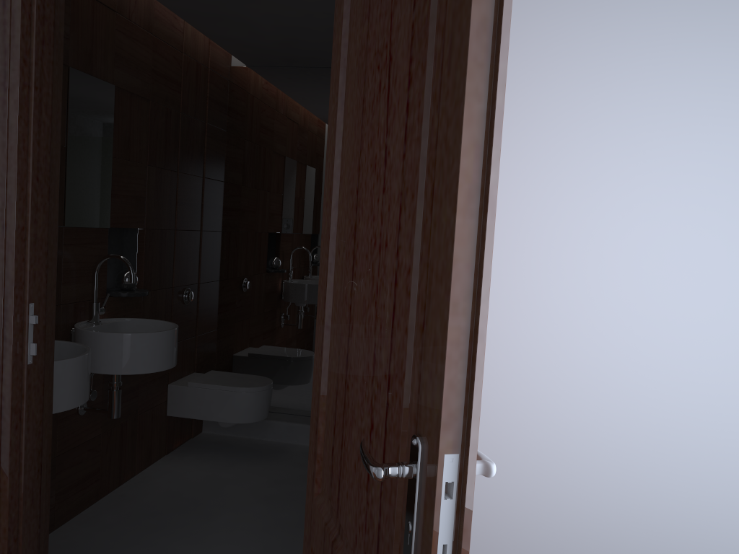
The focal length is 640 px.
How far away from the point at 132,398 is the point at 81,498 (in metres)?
0.53

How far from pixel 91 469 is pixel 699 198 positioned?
2.74 metres

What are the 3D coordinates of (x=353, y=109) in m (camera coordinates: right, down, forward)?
(-0.03, -0.27, 1.04)

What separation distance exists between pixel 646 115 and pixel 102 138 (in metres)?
2.34

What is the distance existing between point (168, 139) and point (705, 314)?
287 centimetres

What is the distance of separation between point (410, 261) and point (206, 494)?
277 centimetres

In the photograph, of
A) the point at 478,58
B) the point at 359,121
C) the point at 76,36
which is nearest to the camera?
the point at 478,58

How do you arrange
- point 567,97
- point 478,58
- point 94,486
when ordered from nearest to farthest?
point 478,58 < point 567,97 < point 94,486

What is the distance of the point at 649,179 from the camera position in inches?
46.7

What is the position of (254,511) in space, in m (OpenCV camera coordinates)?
(-0.54, 1.09, 2.98)

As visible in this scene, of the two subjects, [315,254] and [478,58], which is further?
[315,254]

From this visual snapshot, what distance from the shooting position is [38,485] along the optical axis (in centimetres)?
149

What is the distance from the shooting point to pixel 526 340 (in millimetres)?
1241

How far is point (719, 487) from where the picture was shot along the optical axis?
1.19m

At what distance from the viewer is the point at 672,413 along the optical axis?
1.20m

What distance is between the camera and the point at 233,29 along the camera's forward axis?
330 centimetres

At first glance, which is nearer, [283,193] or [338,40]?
[338,40]

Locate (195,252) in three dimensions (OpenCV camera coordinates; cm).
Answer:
(-103, -14, 377)

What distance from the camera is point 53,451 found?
2.63 metres

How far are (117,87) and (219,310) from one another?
167 centimetres

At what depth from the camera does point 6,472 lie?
55.5 inches

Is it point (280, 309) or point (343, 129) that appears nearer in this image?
point (343, 129)

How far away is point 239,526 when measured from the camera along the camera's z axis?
9.24ft
